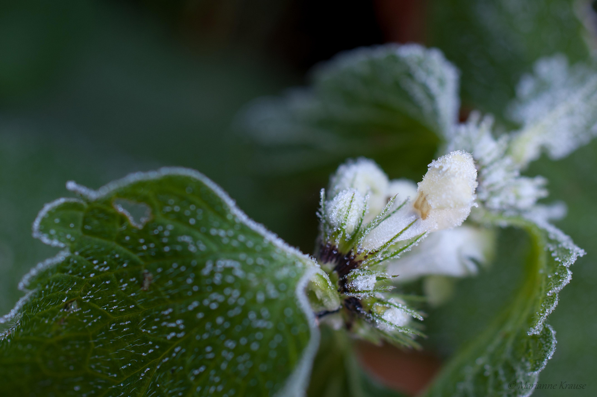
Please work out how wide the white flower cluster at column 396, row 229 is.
2.1 centimeters
